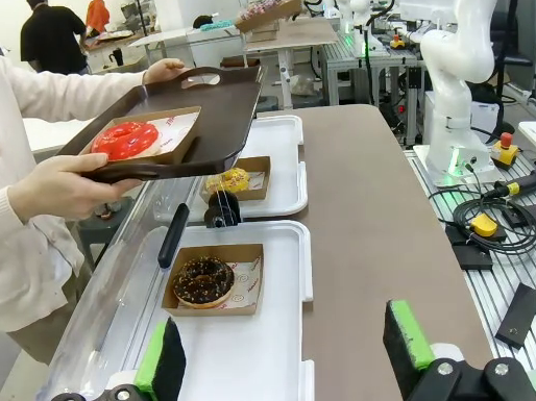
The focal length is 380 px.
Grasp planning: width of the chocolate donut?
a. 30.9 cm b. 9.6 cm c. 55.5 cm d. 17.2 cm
b. 9.6 cm
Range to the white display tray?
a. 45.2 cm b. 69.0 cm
a. 45.2 cm
